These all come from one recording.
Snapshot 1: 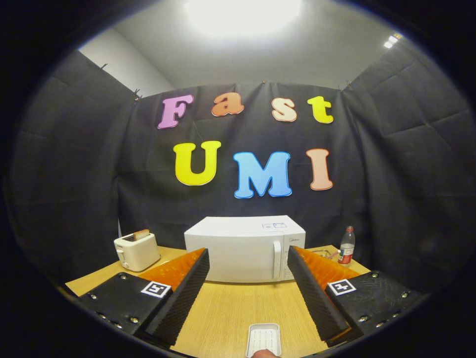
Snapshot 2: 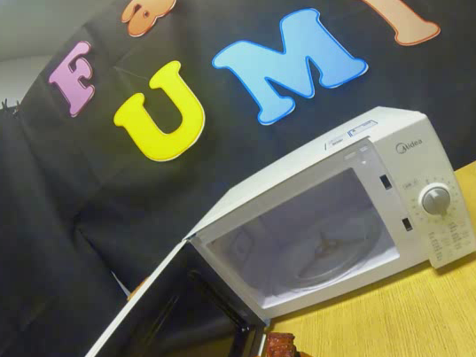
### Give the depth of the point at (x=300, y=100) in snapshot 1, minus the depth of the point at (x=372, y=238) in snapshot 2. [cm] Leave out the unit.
56.7

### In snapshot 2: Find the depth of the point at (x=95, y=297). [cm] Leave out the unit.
89.7

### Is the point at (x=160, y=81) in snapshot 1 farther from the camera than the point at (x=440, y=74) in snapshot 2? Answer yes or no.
Yes.

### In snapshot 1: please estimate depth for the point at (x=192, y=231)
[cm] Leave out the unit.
51.4

